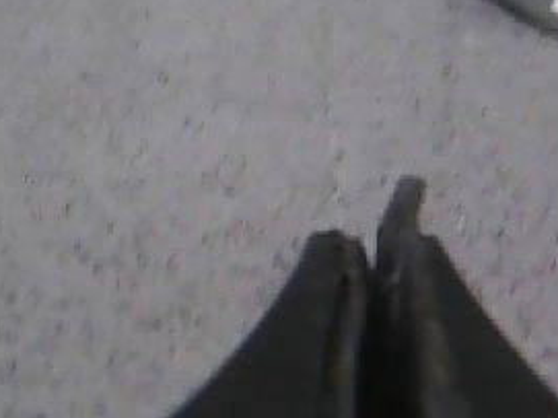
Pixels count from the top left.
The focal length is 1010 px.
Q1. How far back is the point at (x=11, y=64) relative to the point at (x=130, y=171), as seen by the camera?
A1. Approximately 6.3cm.

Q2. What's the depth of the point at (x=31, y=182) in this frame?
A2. About 33.1cm from the camera.

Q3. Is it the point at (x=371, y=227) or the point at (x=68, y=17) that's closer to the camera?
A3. The point at (x=371, y=227) is closest.

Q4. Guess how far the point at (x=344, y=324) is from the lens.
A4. That's 10.6cm.

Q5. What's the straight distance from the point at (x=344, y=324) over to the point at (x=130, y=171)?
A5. Roughly 23.6cm.

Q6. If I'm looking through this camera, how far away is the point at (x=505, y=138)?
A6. 34.7cm or so.

